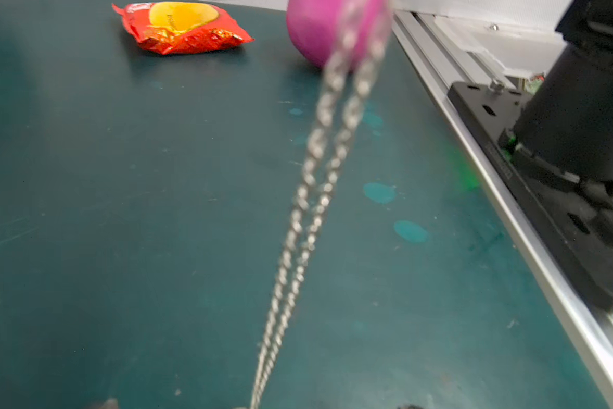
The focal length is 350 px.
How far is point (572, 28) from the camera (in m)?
0.18
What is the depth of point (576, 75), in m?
0.18
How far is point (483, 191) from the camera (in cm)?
20.7
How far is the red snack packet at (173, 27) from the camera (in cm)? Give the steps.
Physical span ≈ 9.3 cm
Edge pixels: (126, 29), (237, 25)
Span in the image = √((237 - 126)² + (29 - 25)²) = 111 px
Depth = focal length · physical span / span in the image = 350 · 9.3 / 111 = 29.3 cm
